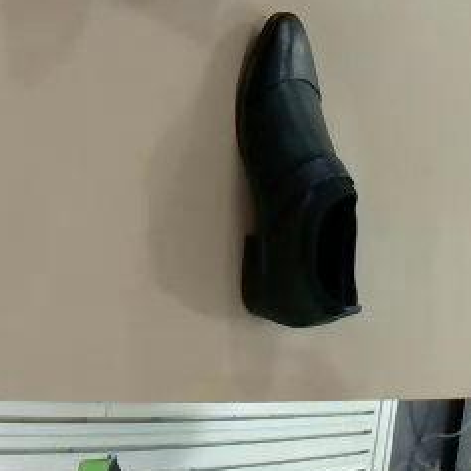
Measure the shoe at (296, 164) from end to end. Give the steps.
Real size ≈ 27.1 cm
Opposite edges: (291, 14), (303, 326)
Size in the image = √((303 − 291)² + (326 − 14)²) = 312 px
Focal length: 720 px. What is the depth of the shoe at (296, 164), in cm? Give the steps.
Distance = focal length × real size ÷ size in the image = 720 × 27.1 ÷ 312 = 62.5 cm
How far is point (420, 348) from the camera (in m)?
0.877
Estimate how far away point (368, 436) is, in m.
1.045
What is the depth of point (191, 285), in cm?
59.5
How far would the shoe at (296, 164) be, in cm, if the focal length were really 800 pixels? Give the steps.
Distance = focal length × real size ÷ size in the image = 800 × 27.1 ÷ 312 = 69.5 cm
